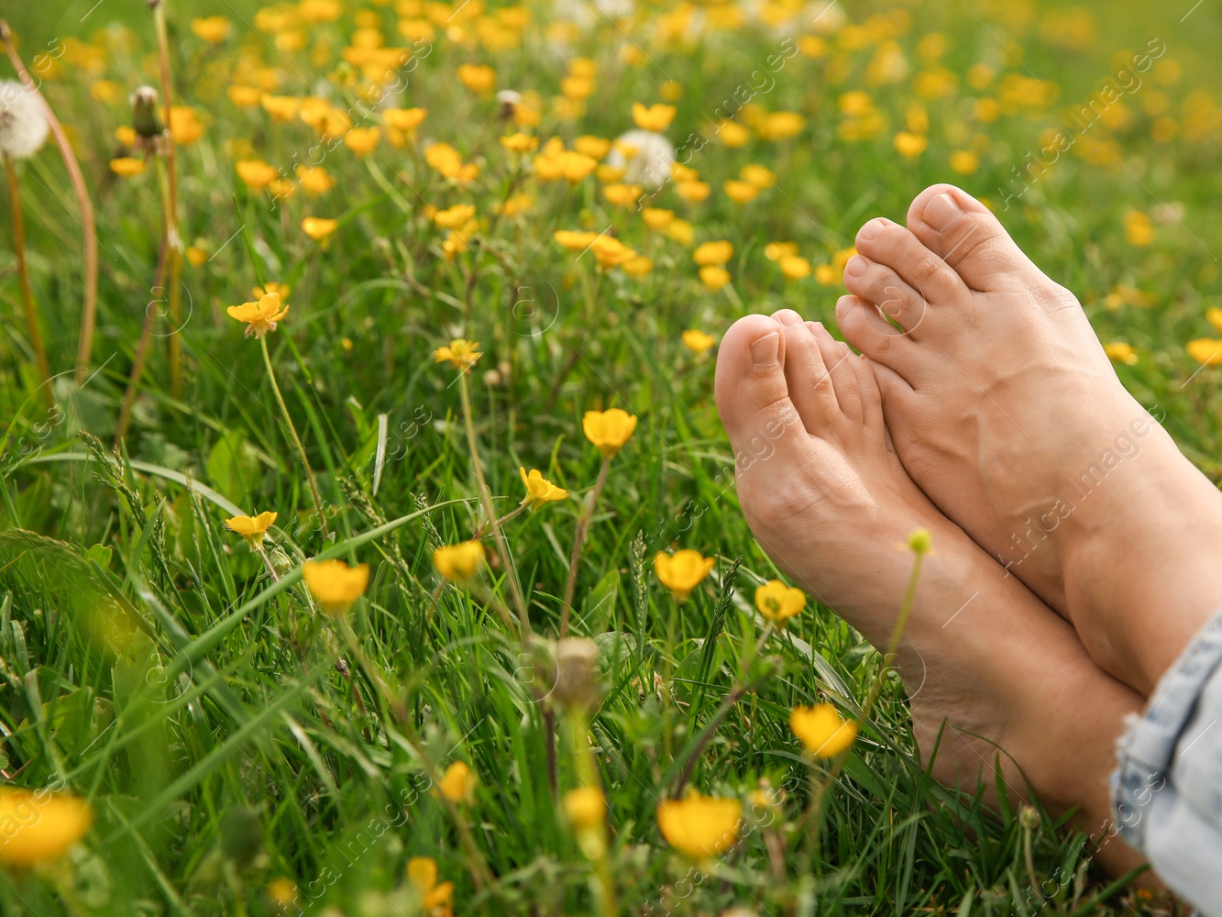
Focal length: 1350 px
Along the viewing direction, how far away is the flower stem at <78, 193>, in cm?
54.1
